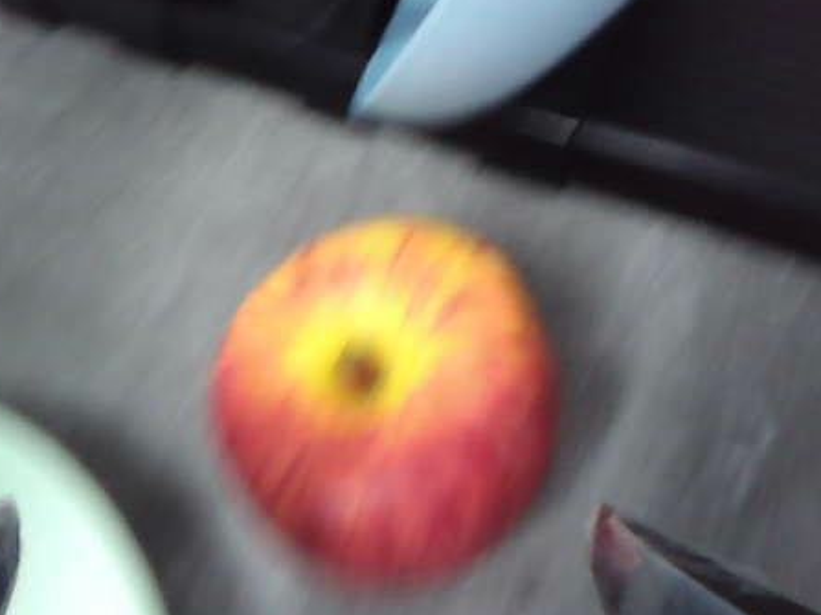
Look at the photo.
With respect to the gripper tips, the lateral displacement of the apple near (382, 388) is 1.3 centimeters to the right.
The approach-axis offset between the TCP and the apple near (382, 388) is 2.4 centimeters.
